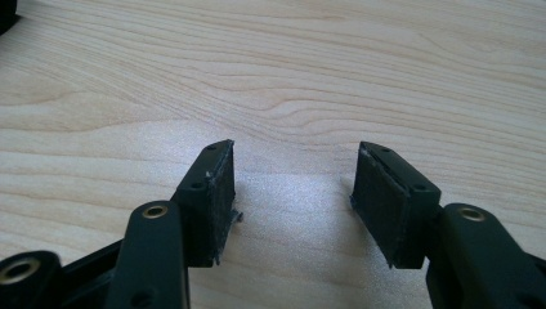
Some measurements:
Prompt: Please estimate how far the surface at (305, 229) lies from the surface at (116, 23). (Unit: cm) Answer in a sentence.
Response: A string stretched from the surface at (305, 229) to the surface at (116, 23) would measure 15.6 centimetres.

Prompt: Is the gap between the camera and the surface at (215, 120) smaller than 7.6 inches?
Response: yes

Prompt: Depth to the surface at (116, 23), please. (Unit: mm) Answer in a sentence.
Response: The surface at (116, 23) is at a depth of 160 millimetres.

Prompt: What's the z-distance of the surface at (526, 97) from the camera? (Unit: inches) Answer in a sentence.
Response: Seen from the camera, the surface at (526, 97) lies at a depth of 5.2 inches.

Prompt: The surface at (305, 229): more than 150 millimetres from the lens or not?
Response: no

